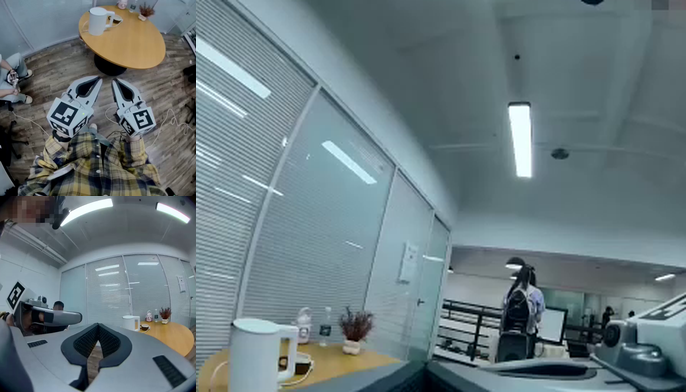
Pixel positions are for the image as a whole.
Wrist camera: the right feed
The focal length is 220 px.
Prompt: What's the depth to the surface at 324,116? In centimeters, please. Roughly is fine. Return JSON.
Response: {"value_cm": 142}

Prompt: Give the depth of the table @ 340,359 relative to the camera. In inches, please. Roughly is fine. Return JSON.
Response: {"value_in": 31}

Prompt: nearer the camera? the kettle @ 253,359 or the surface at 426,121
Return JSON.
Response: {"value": "kettle @ 253,359"}

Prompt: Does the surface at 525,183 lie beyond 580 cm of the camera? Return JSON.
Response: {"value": false}

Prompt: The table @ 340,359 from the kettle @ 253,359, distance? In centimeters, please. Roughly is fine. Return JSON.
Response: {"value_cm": 61}

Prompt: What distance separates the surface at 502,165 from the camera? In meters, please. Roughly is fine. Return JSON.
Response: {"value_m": 3.88}

